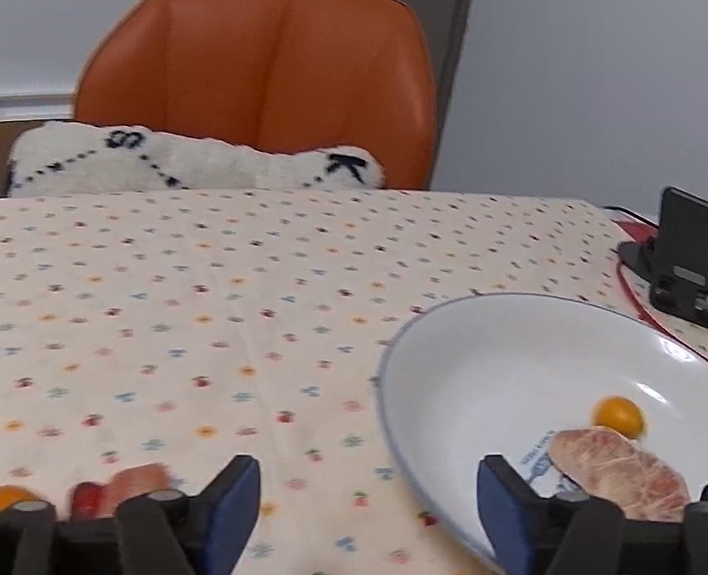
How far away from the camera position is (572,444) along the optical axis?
10.44 inches

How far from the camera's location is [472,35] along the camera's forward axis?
5.603 ft

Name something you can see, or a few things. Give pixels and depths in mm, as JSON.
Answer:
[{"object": "dotted tablecloth", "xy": [46, 333], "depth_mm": 306}]

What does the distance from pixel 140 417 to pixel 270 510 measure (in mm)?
77

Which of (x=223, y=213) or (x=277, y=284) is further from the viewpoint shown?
(x=223, y=213)

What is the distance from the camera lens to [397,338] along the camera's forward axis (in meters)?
0.281

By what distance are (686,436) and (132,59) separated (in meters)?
0.764

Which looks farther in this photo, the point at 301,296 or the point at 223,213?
the point at 223,213

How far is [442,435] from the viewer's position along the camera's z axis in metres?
0.272

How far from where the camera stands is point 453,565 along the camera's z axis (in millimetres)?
222

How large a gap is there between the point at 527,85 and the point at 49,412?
4.845ft

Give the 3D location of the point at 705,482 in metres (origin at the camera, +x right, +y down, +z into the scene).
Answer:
(0.177, 0.097, 0.264)

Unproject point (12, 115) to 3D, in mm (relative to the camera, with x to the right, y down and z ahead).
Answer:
(-900, -463, 1413)

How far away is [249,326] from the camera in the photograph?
0.341m

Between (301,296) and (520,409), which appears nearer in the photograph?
(520,409)

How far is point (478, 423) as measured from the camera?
0.287 metres

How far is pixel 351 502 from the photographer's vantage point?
24.3 cm

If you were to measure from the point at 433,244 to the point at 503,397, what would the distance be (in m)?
0.189
